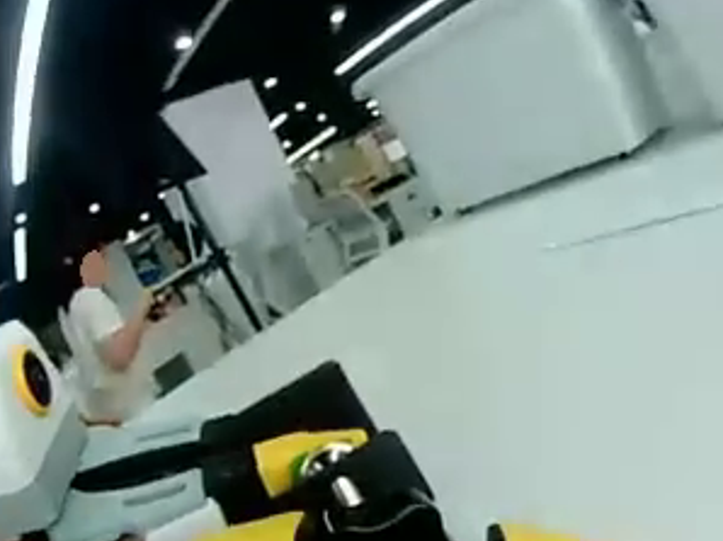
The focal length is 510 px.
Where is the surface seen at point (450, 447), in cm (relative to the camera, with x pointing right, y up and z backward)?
(3.6, -7.4, -20.2)

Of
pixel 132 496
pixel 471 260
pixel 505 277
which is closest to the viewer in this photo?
pixel 132 496

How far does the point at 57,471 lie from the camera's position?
0.16m

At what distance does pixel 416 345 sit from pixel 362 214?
9.917 ft

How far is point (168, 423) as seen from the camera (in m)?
0.22

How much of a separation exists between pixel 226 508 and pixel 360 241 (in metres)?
3.20

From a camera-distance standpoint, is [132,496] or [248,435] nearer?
[132,496]

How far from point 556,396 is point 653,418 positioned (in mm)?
52

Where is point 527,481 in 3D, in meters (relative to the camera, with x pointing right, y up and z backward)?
(0.055, -0.071, -0.155)

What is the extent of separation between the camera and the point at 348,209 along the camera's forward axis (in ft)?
11.32

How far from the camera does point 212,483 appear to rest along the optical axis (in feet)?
0.56

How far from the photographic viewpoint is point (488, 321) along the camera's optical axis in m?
0.32

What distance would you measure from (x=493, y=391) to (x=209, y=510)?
137 mm

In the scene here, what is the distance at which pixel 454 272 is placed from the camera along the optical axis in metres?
0.50

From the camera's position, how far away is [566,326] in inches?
9.99

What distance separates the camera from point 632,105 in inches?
23.17

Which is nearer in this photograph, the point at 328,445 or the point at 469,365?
the point at 328,445

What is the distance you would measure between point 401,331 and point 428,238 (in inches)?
16.53

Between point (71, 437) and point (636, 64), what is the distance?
75.5 cm

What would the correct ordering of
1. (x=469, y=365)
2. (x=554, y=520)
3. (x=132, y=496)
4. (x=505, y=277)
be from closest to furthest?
1. (x=554, y=520)
2. (x=132, y=496)
3. (x=469, y=365)
4. (x=505, y=277)

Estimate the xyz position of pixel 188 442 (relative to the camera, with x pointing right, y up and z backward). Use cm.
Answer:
(-7.6, -7.4, -20.4)

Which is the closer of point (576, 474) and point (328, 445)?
point (576, 474)

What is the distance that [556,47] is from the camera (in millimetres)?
581
